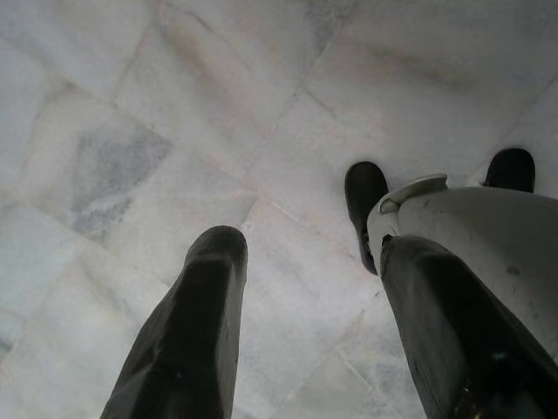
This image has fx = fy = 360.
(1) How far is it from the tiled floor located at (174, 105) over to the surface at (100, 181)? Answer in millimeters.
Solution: 210 millimeters
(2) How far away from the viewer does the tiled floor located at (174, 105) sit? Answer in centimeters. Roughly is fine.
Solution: 64 centimeters
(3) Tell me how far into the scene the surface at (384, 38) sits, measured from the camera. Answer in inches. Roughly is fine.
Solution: 23 inches
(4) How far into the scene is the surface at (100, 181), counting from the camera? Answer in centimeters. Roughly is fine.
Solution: 68 centimeters
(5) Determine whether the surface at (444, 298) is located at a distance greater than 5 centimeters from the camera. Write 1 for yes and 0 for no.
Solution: 1
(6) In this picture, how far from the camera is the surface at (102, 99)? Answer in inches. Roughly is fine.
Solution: 26 inches
